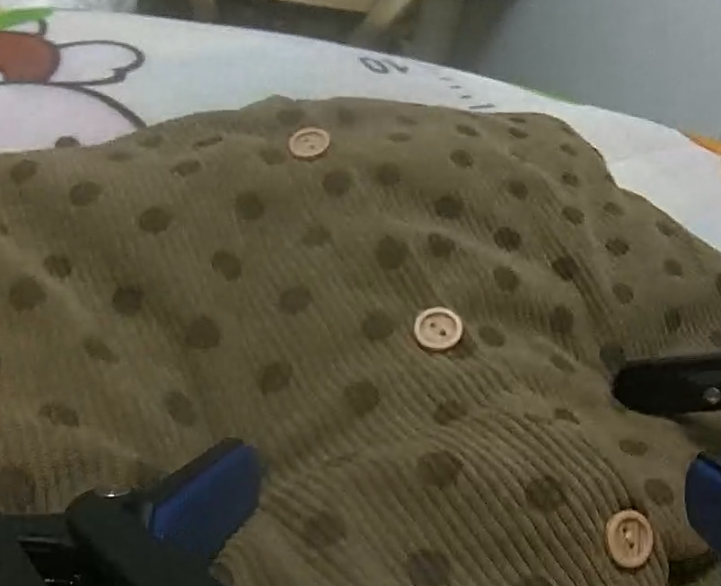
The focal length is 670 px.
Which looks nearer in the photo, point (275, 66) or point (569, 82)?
point (275, 66)

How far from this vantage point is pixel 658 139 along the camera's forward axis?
436 millimetres

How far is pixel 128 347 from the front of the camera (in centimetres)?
15.8

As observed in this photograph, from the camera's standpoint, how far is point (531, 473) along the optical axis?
0.471ft

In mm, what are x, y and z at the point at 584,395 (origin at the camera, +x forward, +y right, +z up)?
(189, 66, -30)

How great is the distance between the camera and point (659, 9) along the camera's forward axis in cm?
110.7

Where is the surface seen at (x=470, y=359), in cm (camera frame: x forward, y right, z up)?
(17.7, 2.9, -1.8)

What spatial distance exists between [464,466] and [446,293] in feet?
0.21

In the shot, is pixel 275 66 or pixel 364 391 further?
pixel 275 66

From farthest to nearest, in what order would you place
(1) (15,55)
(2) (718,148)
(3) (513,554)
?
(2) (718,148) > (1) (15,55) > (3) (513,554)

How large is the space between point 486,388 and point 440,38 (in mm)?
1876

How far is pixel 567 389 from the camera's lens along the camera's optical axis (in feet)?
0.61

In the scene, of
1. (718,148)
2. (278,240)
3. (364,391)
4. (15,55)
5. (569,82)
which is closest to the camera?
(364,391)

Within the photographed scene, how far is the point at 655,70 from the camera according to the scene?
112.4 centimetres

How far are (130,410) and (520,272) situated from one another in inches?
5.00

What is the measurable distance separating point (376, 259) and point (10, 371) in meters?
0.11

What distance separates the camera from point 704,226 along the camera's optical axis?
1.165 ft

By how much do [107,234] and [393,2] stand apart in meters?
0.97

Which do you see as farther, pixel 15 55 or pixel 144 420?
pixel 15 55

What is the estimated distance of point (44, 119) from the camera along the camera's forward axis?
26.9 centimetres

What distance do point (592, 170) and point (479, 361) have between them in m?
0.14

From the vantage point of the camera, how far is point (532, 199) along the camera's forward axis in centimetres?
24.1

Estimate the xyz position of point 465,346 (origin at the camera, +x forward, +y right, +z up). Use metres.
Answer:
(0.181, 0.028, -0.015)
